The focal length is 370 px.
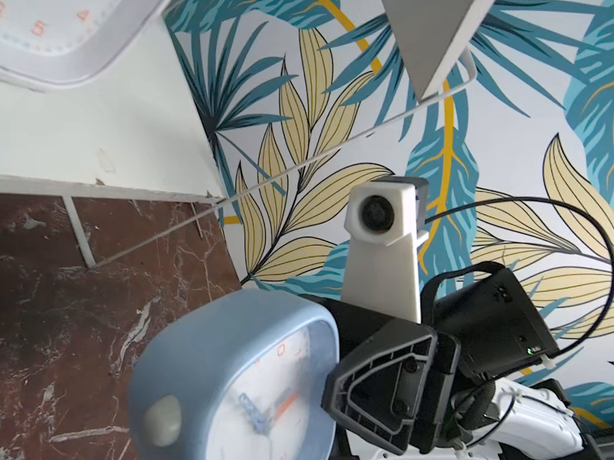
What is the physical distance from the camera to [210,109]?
2.586ft

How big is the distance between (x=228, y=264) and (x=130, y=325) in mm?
352

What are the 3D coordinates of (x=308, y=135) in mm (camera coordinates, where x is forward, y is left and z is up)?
(766, 5, 168)

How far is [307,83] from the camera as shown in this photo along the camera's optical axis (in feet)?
2.495

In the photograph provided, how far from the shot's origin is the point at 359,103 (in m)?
0.750

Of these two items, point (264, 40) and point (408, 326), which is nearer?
point (408, 326)

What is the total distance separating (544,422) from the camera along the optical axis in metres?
0.430

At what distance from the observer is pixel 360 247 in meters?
0.251

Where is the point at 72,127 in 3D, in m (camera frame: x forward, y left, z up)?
(0.153, 0.104, 0.043)

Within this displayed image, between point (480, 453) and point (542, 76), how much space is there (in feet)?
1.790

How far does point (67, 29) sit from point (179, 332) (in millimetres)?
112

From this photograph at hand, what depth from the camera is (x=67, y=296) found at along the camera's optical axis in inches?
11.97

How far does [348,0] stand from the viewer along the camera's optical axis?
743 millimetres

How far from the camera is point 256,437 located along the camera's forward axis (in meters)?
0.139

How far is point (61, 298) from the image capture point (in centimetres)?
29.6

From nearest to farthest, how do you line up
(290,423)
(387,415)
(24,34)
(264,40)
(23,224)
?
(24,34) → (290,423) → (387,415) → (23,224) → (264,40)

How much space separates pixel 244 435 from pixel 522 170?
0.710 metres

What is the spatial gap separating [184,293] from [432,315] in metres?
0.343

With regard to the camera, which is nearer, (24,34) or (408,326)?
(24,34)

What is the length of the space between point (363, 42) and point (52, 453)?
2.443ft

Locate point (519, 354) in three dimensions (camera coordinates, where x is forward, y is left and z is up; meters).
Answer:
(0.276, -0.134, -0.079)

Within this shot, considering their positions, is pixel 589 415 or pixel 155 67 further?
pixel 589 415

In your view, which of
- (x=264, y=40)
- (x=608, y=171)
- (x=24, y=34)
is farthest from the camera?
(x=264, y=40)
